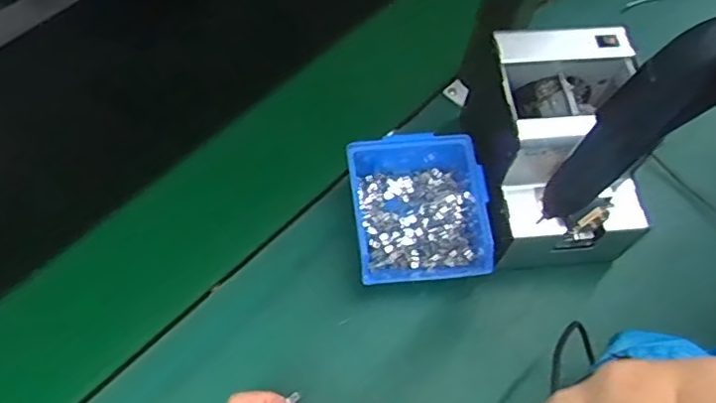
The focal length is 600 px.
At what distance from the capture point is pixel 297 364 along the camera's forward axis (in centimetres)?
54.4

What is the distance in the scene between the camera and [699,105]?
0.310 meters

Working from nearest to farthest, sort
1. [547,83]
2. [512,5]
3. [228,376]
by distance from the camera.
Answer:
[228,376]
[547,83]
[512,5]

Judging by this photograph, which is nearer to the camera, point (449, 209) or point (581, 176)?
point (581, 176)

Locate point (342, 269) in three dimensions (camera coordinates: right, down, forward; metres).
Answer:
(-0.014, 0.063, 0.562)

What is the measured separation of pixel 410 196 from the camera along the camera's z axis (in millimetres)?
638

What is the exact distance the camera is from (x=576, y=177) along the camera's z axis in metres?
0.416

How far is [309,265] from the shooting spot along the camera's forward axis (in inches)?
22.16

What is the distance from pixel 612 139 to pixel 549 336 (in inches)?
11.71

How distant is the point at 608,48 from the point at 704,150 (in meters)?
0.175

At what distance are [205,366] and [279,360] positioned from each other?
0.065 metres

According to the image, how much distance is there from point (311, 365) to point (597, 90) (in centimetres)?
38.9

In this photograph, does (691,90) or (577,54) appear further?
(577,54)

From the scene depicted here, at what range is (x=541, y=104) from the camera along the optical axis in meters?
0.580

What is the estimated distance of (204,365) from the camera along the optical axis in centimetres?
53.6

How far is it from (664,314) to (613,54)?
0.283 meters

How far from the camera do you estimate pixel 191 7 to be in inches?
39.88

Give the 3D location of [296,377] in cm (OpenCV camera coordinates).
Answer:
(-5.6, 15.8, 54.2)

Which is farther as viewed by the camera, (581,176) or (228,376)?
(228,376)

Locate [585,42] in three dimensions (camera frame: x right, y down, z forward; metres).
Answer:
(0.220, -0.154, 0.583)

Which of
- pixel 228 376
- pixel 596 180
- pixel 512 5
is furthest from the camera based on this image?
pixel 512 5

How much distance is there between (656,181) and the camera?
0.678 metres

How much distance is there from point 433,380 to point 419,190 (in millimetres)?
196
